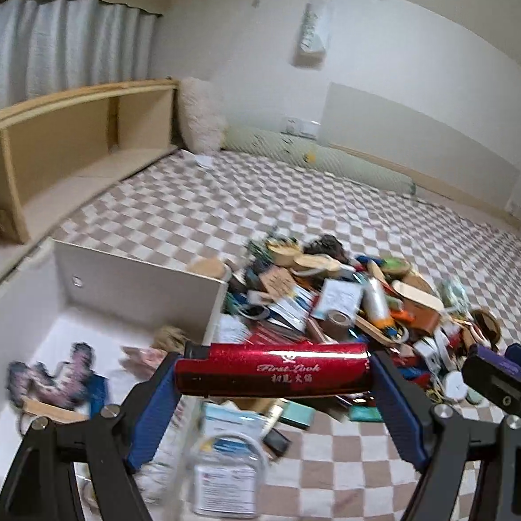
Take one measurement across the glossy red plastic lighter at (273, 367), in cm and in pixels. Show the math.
Physical span ~ 2.2 cm
Opposite edges: (273, 344), (274, 397)
Span in pixels = sqrt((274 - 273)**2 + (397 - 344)**2) = 53 px
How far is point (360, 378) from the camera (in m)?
0.103
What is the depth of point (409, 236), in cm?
77.5
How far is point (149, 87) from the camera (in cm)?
62.1
